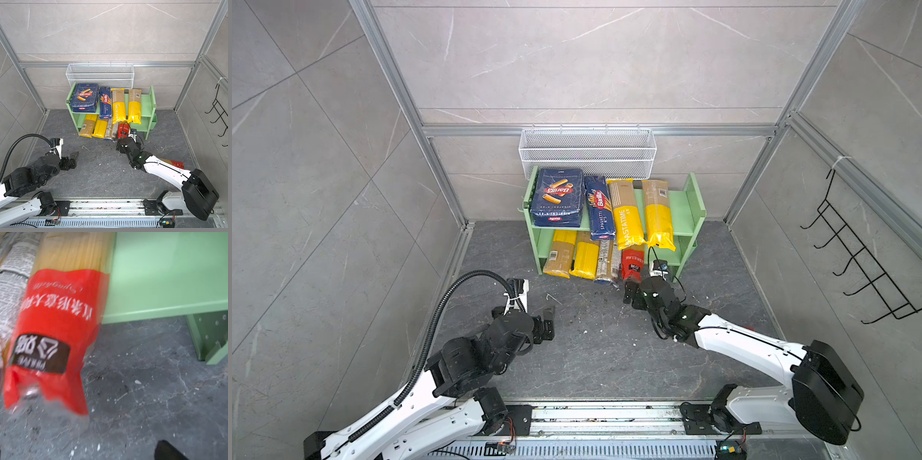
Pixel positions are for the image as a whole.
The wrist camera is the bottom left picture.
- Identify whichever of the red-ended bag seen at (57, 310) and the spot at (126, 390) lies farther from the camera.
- Looks like the spot at (126, 390).
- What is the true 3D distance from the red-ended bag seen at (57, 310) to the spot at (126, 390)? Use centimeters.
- ~17.2 cm
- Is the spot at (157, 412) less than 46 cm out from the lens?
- Yes.
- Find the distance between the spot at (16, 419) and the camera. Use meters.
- Around 0.225 m.
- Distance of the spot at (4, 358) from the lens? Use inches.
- 4.5 in from the camera.
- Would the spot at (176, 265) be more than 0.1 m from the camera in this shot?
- Yes.
